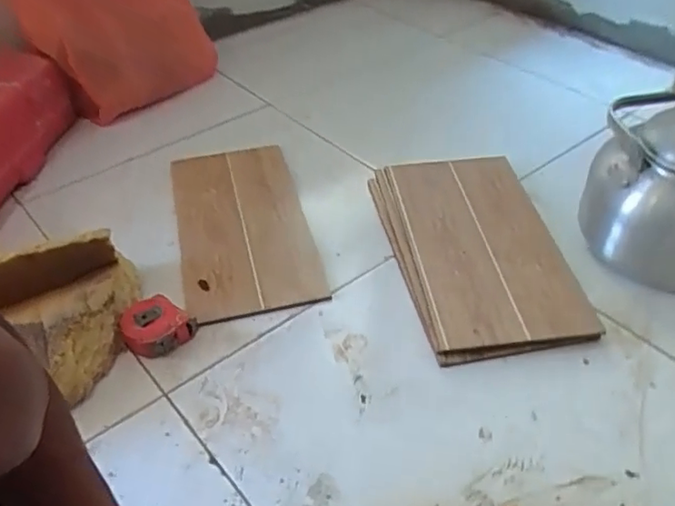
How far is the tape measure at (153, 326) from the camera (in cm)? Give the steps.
Endpoints: (125, 345), (182, 309)
Physical span ≈ 8.5 cm
Apparent span = √((182 - 125)² + (345 - 309)²) = 67 px
Focal length ≈ 590 px
Depth = focal length · physical span / apparent span = 590 · 8.5 / 67 = 74.9 cm
